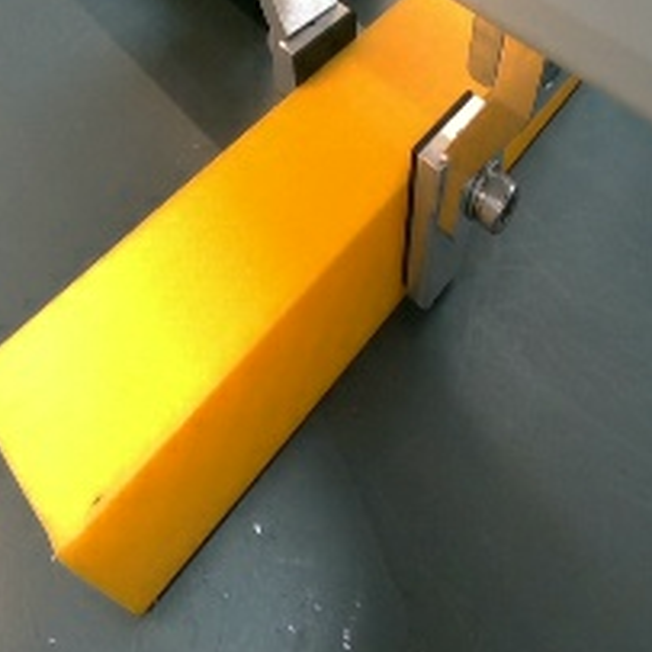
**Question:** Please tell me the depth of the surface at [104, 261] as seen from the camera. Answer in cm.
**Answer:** Around 10.9 centimetres.

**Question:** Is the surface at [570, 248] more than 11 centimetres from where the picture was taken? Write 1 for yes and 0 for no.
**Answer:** 1

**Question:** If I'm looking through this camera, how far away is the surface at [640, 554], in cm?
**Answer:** It's about 11.7 centimetres away.

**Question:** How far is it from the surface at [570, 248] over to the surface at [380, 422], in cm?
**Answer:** roughly 7.5 centimetres

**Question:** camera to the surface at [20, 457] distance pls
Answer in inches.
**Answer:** The surface at [20, 457] sits about 3.6 inches away.

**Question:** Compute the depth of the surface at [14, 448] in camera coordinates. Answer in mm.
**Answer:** Roughly 92 millimetres.

